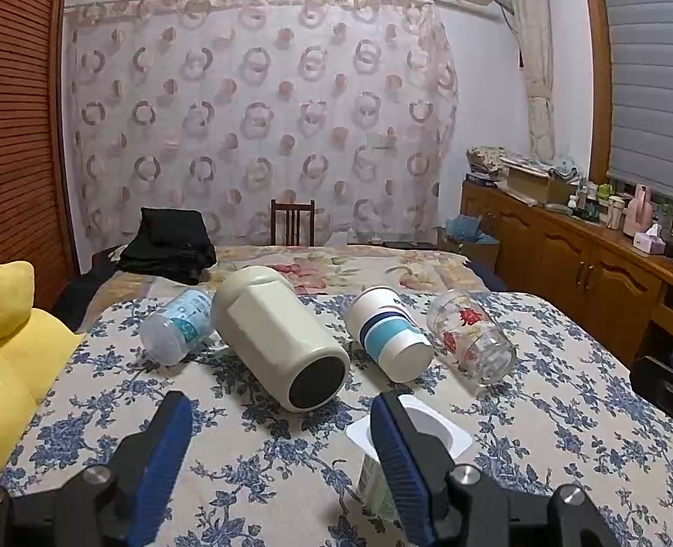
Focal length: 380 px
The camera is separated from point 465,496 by 2.7 in.
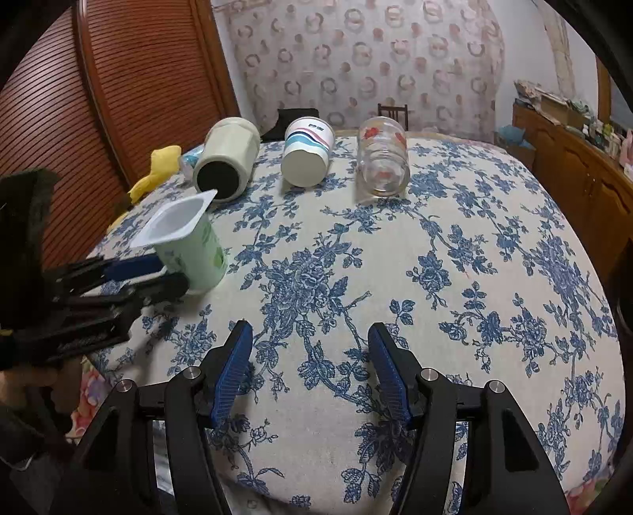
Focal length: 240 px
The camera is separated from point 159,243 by 5.6 in.
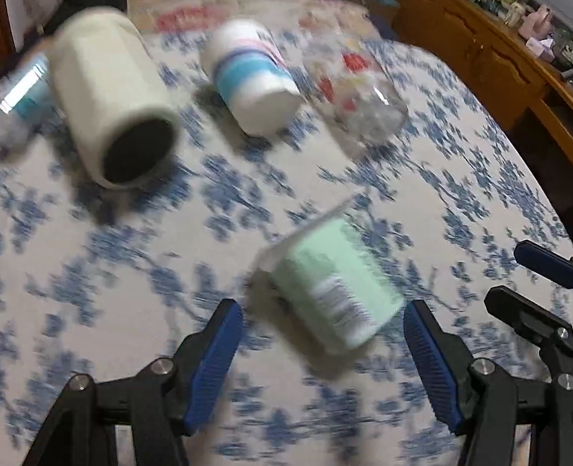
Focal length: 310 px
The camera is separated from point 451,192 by 9.6 in.
